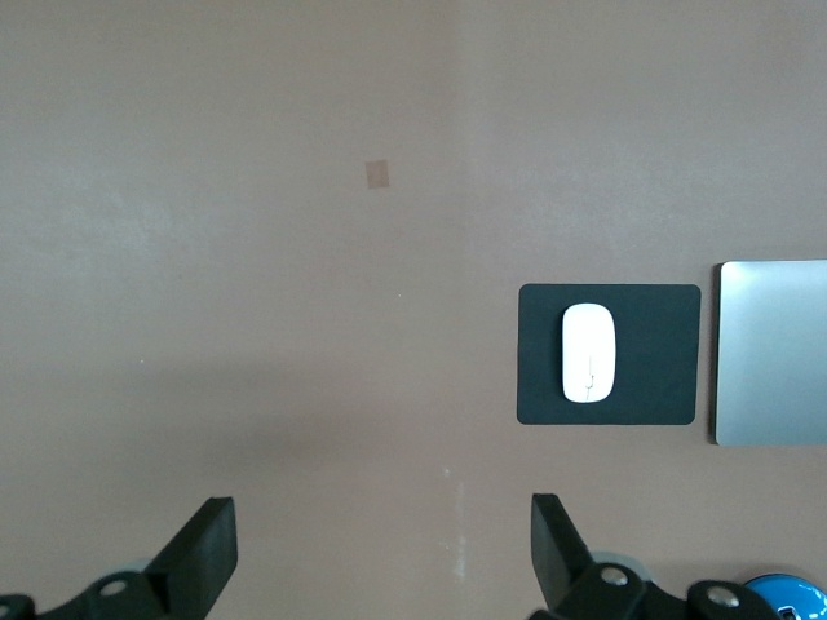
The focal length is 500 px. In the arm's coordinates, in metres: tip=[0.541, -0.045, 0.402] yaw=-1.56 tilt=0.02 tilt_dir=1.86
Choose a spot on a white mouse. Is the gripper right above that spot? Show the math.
White mouse: at (589, 349)
Where the gripper would land: (415, 336)
Error right in the image ≈ 0.196 m
Error up in the image ≈ -0.017 m
Image right, in the arm's axes = (cos(yaw), sin(yaw)) = (cos(-1.56), sin(-1.56)) = (0.011, -1.000)
Image up, in the arm's axes = (-sin(yaw), cos(yaw)) = (1.000, 0.011)
Move = error right * image right + error up * image up = 0.196 * (0.011, -1.000) + (-0.017) * (1.000, 0.011) = (-0.015, -0.196) m
New position = tip + move = (0.541, -0.045) + (-0.015, -0.196) = (0.526, -0.241) m
Length of the move = sqrt((-0.015)^2 + (-0.196)^2) = 0.197 m
Lined up (within 0.02 m)? 0.197 >= 0.02, so no
